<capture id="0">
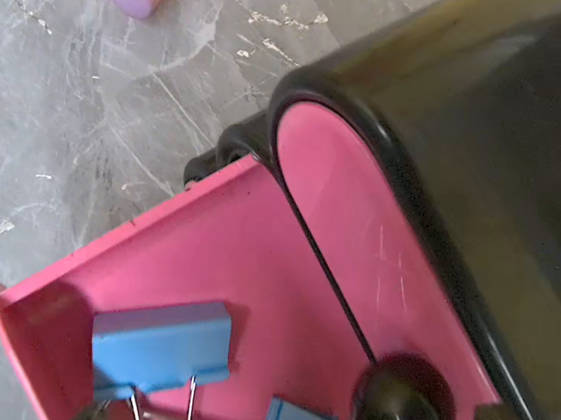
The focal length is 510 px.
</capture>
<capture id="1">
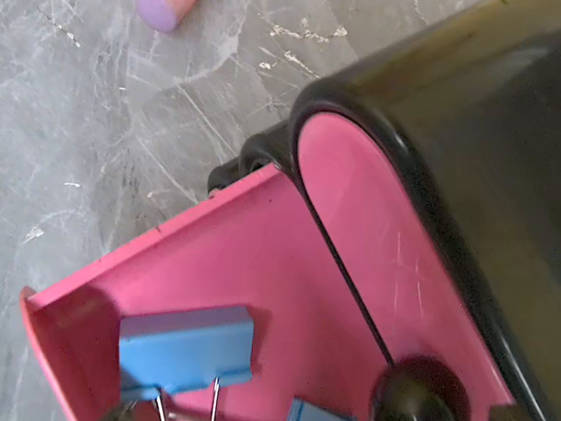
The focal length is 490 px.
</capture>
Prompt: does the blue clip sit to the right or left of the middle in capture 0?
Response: left

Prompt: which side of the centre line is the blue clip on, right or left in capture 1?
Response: left

